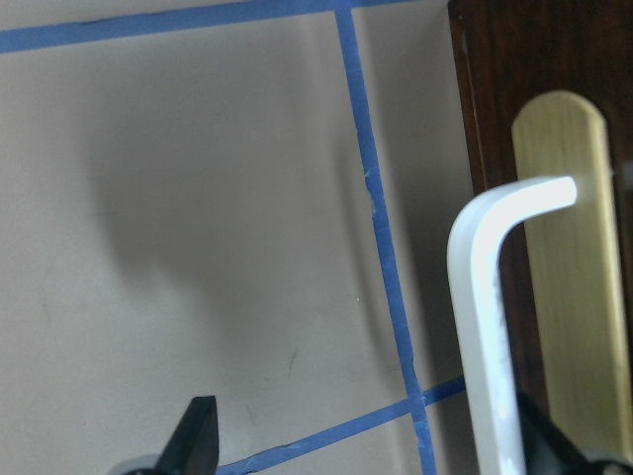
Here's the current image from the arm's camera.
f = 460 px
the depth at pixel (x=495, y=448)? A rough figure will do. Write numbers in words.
one hundred forty-five millimetres

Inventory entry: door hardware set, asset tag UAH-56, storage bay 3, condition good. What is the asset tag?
UAH-56

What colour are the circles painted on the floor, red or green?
There are no circles; the floor has blue lines.

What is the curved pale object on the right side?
It is a handle mounted on a gold-coloured plate.

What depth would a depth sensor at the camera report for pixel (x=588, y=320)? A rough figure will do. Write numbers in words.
one hundred sixty-two millimetres

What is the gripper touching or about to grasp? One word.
Handle

